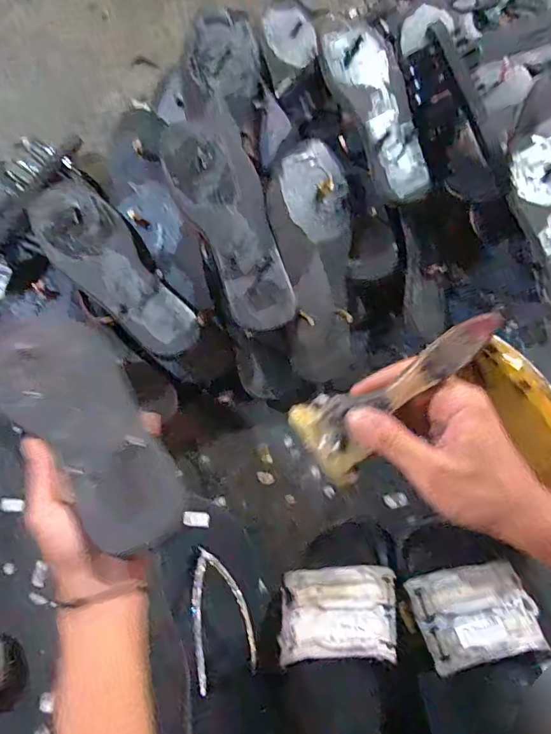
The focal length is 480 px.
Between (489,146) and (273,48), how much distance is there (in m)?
0.298

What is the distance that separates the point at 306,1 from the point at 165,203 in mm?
415

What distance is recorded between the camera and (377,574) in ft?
1.546

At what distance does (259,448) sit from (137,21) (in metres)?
0.641

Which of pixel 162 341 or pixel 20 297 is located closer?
pixel 162 341

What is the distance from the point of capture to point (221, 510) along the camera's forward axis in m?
0.519

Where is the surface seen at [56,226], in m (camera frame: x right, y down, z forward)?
(-0.231, -0.149, 0.509)

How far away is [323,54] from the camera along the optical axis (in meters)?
0.538

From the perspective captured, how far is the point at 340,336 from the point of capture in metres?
0.529

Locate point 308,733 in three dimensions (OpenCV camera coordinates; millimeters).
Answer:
(31, 335, 441)

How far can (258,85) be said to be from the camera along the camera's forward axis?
1.844 ft

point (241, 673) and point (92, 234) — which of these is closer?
point (241, 673)

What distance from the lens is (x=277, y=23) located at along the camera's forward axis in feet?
2.005

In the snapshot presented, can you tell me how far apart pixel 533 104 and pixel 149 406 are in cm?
56.5

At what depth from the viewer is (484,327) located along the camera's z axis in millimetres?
290

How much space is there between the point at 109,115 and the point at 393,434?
1.939 ft

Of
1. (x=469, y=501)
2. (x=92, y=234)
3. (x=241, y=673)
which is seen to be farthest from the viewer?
(x=92, y=234)

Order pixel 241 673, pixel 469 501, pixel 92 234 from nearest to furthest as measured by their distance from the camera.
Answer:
pixel 469 501 → pixel 241 673 → pixel 92 234

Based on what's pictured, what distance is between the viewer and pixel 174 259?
0.530 m

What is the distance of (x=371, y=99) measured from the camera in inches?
20.87

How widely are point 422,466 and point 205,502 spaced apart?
286 mm

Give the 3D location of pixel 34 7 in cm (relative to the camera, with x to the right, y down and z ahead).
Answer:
(-35.6, -53.1, 71.2)
